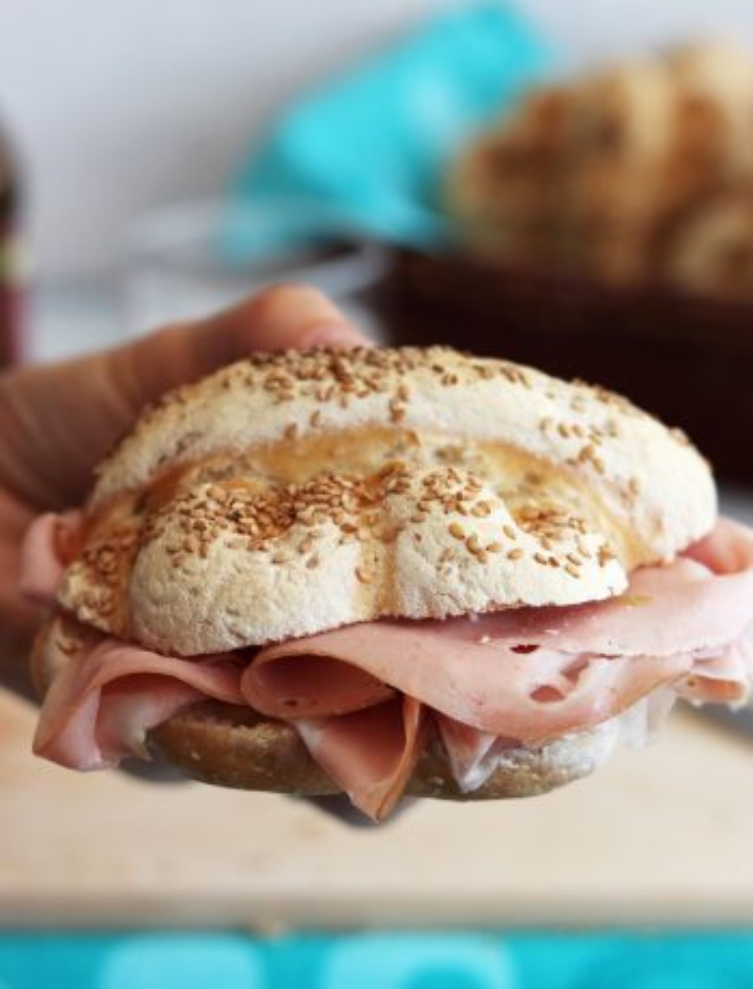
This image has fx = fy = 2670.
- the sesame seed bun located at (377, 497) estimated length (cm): 10.8
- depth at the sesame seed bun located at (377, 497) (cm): 45.5
